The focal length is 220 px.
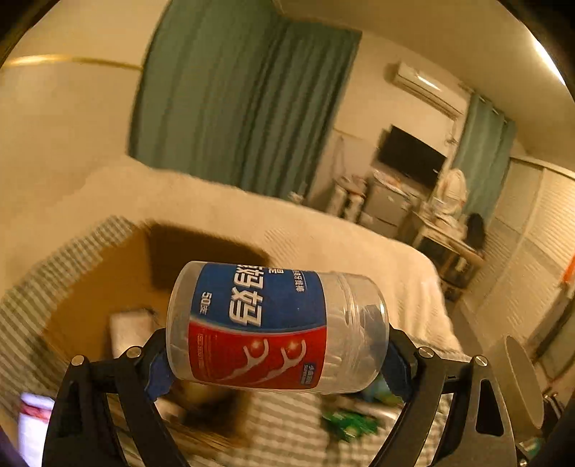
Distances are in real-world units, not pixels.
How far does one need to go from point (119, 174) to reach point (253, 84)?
1944 mm

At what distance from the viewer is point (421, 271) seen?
24.91 inches

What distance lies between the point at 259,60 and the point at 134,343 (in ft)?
8.25

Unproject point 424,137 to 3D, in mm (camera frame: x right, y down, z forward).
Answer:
(1448, -1028, 1856)

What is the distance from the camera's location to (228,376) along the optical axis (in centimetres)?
7.0

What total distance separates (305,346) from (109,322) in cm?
31.7

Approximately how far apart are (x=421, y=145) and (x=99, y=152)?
8.415ft

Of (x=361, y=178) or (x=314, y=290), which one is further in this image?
(x=361, y=178)

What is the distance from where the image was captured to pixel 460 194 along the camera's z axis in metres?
1.89

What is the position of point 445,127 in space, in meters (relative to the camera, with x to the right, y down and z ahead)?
(1.735, -1.184, 1.765)

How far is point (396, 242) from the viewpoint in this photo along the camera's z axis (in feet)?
2.37

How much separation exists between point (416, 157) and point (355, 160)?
2.207ft

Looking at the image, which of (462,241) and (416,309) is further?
(462,241)

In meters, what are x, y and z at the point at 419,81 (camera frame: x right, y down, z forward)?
(1.367, -1.580, 1.568)

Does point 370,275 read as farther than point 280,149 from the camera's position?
No

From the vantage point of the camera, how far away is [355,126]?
2.00m

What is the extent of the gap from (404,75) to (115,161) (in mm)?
2481

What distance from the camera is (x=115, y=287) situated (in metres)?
0.24

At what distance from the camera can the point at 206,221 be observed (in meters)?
0.53

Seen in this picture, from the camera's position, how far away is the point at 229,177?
2.36 meters

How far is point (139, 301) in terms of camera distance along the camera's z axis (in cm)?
31.3

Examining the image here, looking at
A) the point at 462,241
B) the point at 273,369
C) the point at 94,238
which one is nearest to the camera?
the point at 273,369

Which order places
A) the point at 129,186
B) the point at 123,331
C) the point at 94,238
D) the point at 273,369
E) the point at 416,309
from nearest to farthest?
the point at 273,369
the point at 123,331
the point at 94,238
the point at 416,309
the point at 129,186
